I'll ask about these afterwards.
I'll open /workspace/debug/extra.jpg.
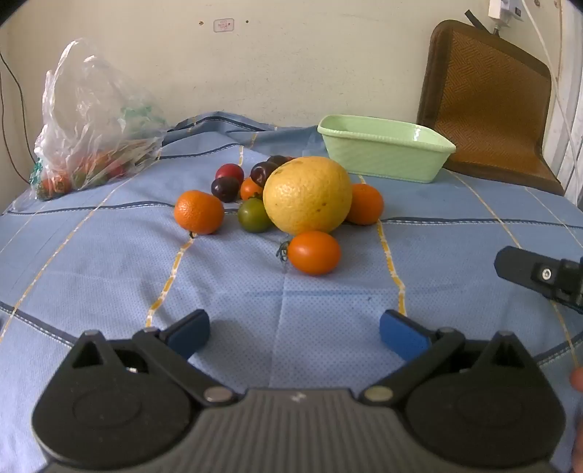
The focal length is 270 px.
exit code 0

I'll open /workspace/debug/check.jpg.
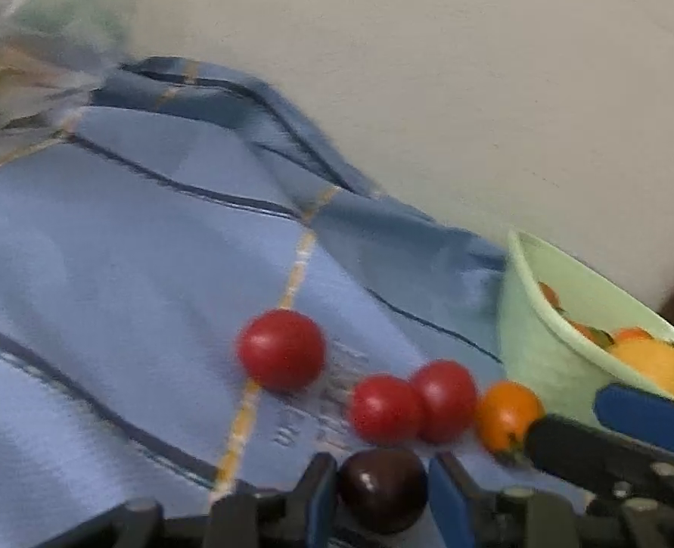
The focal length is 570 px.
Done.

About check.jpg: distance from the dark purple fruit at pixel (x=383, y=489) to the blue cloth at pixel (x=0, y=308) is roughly 13 centimetres
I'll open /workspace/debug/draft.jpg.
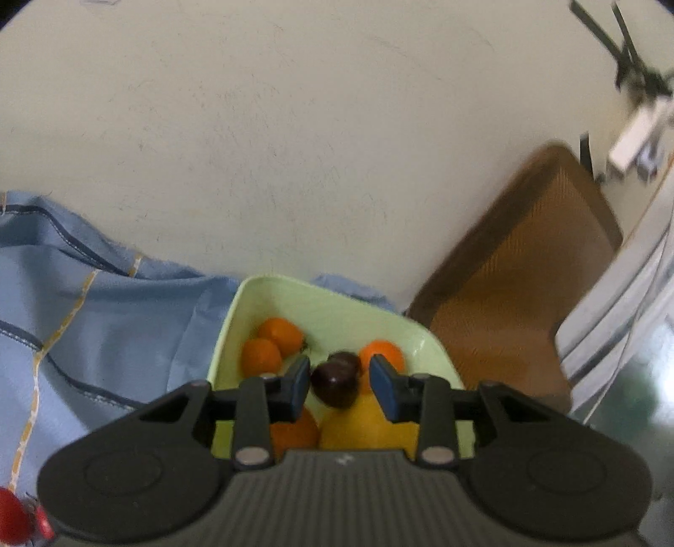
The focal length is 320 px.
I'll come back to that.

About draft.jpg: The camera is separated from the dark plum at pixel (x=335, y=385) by 15 centimetres.
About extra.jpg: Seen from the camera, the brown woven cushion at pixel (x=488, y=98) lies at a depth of 37 centimetres.
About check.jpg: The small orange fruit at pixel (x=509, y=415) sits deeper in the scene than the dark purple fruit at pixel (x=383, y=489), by 7 centimetres.
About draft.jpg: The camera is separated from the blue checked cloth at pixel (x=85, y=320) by 16 centimetres.
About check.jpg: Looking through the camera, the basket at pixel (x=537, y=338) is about 25 centimetres away.
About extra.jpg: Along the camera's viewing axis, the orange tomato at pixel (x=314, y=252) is 17 centimetres out.
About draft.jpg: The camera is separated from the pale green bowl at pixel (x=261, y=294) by 22 centimetres.
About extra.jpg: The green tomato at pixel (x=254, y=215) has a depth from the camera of 20 centimetres.
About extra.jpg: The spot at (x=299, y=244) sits 17 centimetres from the camera.
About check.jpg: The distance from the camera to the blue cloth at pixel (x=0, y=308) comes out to 16 centimetres.
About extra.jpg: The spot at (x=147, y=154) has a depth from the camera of 36 centimetres.
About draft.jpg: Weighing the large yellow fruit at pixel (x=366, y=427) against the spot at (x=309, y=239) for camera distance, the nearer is the large yellow fruit at pixel (x=366, y=427).
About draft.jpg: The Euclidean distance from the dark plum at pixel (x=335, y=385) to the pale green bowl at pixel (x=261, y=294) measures 10 centimetres.
